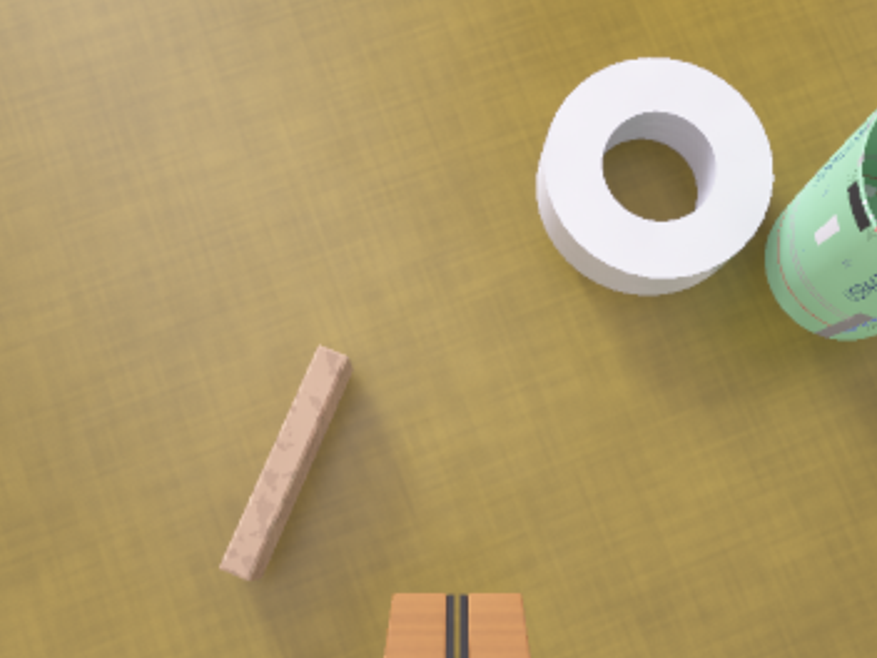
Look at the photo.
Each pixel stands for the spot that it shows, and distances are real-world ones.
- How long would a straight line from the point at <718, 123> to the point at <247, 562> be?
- 17.3 centimetres.
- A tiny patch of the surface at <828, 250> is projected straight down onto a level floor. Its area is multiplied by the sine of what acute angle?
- 2 degrees.
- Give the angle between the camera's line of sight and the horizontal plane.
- 78 degrees.
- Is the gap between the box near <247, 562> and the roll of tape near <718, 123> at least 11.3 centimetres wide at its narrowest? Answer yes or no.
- No.
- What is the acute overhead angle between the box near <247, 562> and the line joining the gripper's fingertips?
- 68 degrees.
